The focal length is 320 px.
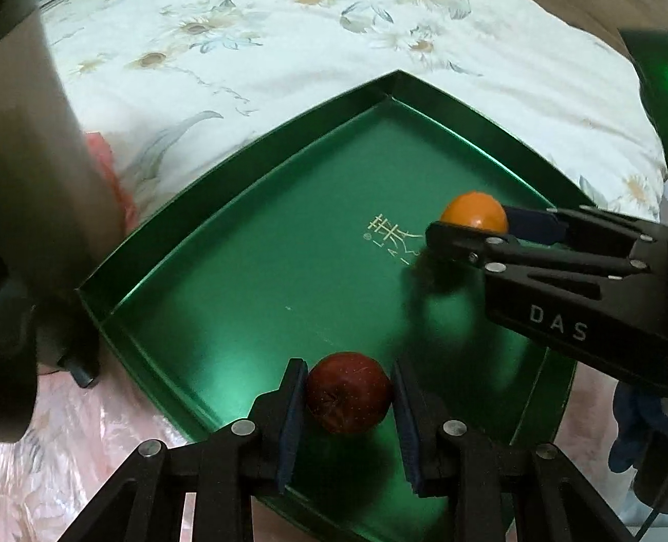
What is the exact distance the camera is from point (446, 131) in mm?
256

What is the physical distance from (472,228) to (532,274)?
0.055 metres

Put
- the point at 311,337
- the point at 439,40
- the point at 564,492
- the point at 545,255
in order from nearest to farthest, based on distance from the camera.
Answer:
the point at 564,492 < the point at 545,255 < the point at 311,337 < the point at 439,40

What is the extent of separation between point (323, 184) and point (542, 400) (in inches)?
7.34

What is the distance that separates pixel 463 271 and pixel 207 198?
0.158 meters

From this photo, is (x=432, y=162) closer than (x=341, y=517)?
No

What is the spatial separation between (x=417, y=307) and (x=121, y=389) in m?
0.164

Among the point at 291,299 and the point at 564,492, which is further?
the point at 291,299

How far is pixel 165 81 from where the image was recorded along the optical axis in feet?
0.744

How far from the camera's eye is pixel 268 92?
0.231 meters

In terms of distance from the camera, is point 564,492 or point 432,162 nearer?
point 564,492

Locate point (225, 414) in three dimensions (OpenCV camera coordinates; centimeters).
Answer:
(-5.1, 6.5, 12.8)

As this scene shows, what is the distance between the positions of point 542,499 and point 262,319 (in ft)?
0.454

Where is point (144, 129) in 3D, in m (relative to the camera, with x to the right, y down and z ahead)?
(-0.150, -0.113, 0.198)

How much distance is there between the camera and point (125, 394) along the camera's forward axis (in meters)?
0.123

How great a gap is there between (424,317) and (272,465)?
0.394 feet

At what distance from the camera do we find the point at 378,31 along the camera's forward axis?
0.330m

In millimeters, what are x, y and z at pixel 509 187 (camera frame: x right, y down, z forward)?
(149, -73, 233)

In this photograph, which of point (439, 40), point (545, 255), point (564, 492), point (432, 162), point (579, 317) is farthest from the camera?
point (439, 40)

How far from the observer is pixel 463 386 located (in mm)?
148

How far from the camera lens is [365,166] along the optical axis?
0.215 metres

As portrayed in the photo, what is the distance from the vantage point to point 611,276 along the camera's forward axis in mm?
81

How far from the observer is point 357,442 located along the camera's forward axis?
0.427ft
